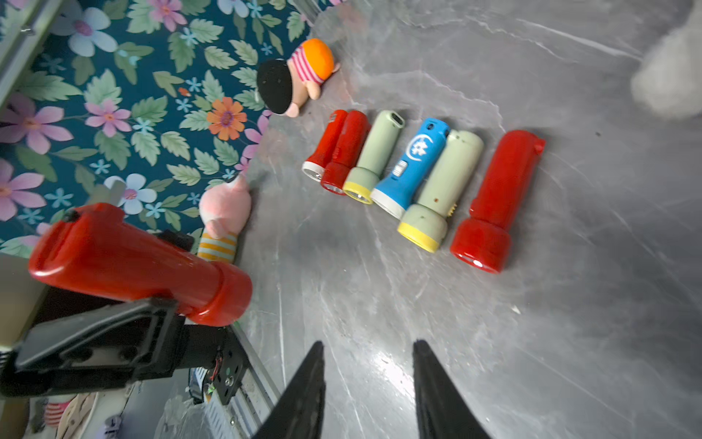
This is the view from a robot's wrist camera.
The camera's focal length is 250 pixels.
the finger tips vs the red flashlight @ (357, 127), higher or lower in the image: lower
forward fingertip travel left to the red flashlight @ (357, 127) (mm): 325
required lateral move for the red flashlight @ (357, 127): left
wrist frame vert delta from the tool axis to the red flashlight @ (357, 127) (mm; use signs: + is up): 31
